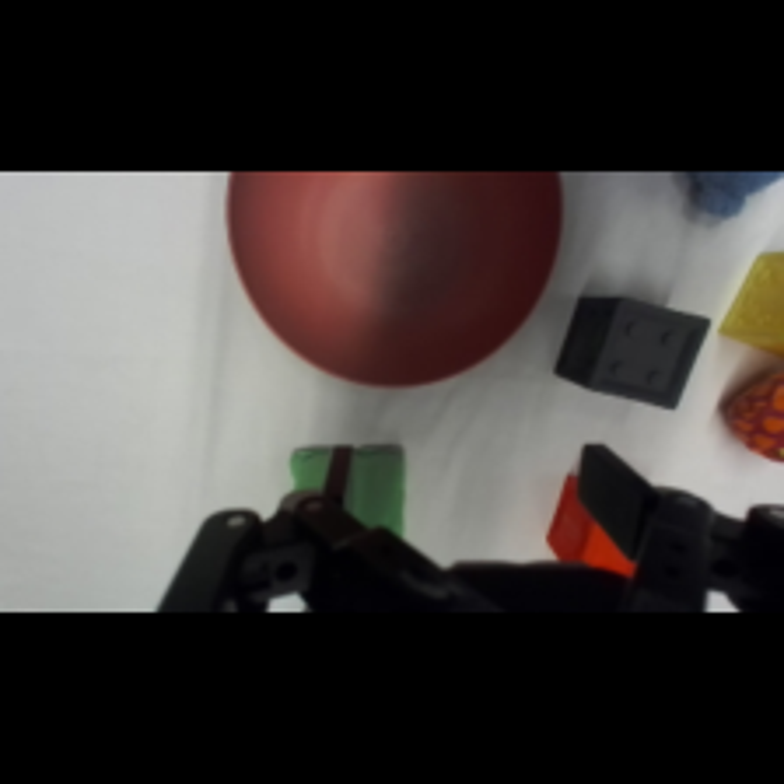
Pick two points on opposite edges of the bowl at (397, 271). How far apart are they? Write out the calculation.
Physical size ≈ 16.6 cm
Edge pixels: (243, 278), (547, 278)
Size in the image = 547 − 243 = 304 px
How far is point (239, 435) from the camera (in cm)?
30.9
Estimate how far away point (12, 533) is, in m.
0.327
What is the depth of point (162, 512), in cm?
32.2
